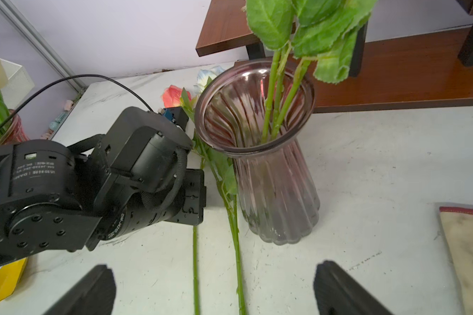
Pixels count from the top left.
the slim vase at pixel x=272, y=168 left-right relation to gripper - right
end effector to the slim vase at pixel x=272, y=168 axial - 11 centimetres
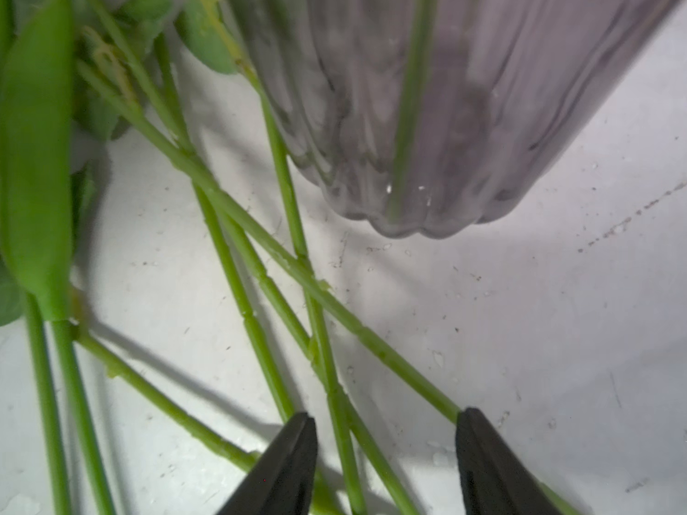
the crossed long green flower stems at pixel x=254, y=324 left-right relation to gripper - left
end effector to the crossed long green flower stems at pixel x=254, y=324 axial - 4 centimetres
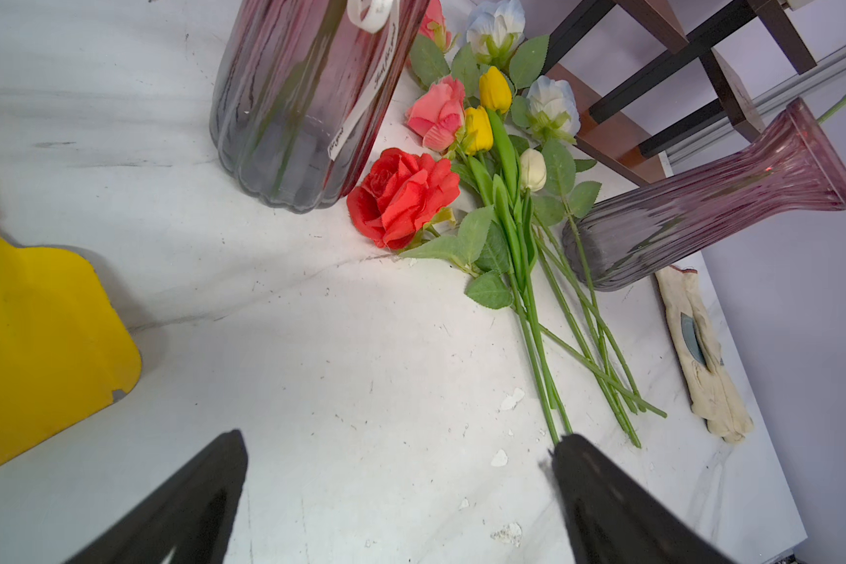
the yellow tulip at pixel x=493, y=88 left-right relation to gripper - right
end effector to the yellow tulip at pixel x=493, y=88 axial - 34 centimetres
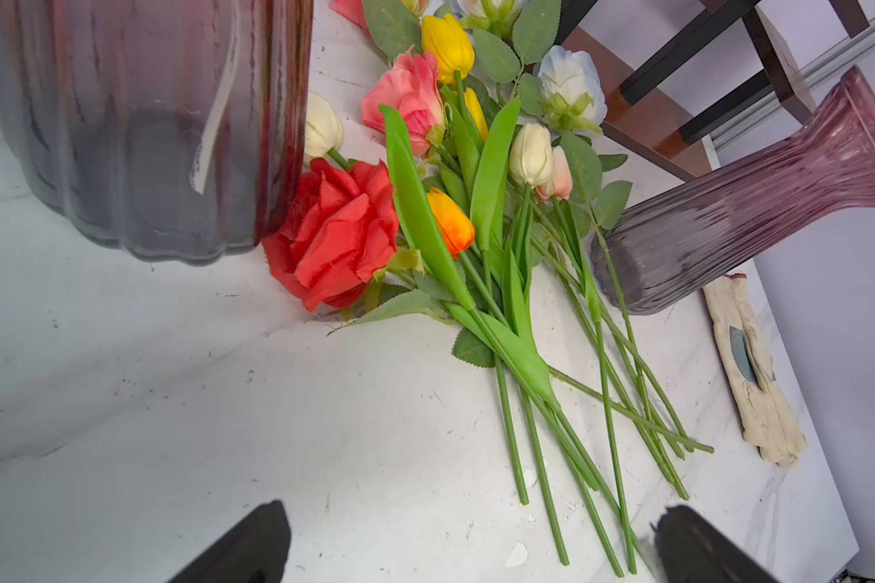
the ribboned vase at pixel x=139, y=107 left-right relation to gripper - left
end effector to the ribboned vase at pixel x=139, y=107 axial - 6 centimetres
